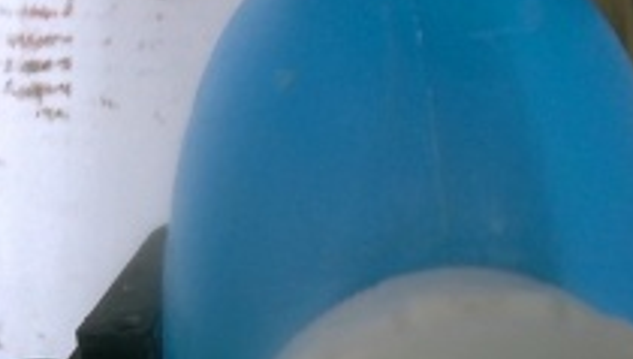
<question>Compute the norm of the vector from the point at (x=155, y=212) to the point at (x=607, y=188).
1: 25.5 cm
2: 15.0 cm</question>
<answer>1</answer>
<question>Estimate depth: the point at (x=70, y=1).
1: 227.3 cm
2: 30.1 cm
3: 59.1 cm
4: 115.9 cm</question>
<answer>2</answer>
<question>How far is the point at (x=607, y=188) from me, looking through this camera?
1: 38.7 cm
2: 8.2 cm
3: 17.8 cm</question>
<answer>2</answer>
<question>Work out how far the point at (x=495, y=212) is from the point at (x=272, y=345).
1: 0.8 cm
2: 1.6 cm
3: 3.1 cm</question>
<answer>3</answer>
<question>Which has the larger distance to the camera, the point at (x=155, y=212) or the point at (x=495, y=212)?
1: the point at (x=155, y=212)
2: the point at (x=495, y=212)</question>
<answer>1</answer>
